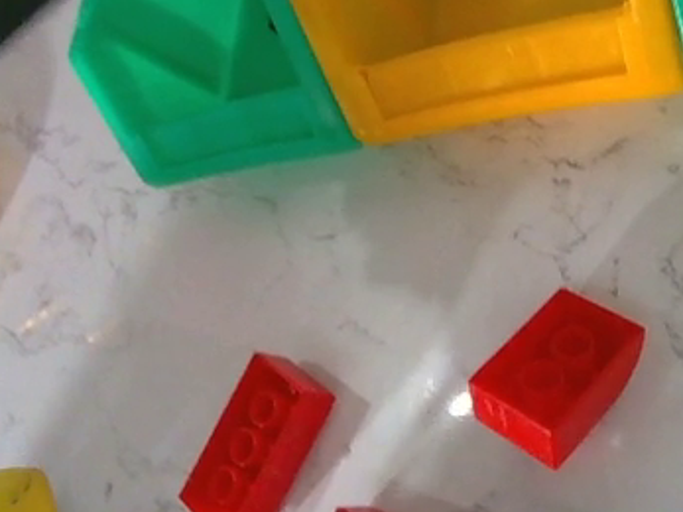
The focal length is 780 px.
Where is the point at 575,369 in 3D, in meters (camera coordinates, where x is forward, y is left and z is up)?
(0.223, -0.069, -0.033)

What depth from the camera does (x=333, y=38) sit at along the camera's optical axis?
0.267 meters

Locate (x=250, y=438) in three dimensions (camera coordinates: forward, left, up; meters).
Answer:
(0.302, 0.033, -0.068)

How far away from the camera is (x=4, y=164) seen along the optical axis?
1.678ft

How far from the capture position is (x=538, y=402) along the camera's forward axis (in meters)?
0.217

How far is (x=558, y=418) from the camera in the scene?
212mm

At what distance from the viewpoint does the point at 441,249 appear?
290 mm

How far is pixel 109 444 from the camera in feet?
1.242

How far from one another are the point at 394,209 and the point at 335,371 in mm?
67

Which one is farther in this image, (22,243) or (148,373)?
(22,243)

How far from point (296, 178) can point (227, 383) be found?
93 mm

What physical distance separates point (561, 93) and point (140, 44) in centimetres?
20.2

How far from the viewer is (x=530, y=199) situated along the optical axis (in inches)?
10.67

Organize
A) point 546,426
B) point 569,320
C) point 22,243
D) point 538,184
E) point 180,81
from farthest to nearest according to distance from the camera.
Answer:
point 22,243 → point 180,81 → point 538,184 → point 569,320 → point 546,426

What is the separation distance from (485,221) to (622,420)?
87mm

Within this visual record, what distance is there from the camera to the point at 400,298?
0.971ft

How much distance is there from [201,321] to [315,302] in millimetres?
66

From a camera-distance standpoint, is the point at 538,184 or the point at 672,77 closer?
the point at 672,77

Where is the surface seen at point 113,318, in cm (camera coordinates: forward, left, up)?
(40.2, 11.2, -3.0)

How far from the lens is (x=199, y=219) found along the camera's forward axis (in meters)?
0.381

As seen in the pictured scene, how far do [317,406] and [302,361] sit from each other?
2.9 cm

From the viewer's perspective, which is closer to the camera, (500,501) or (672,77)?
(672,77)

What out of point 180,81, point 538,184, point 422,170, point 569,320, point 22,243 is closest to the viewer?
point 569,320
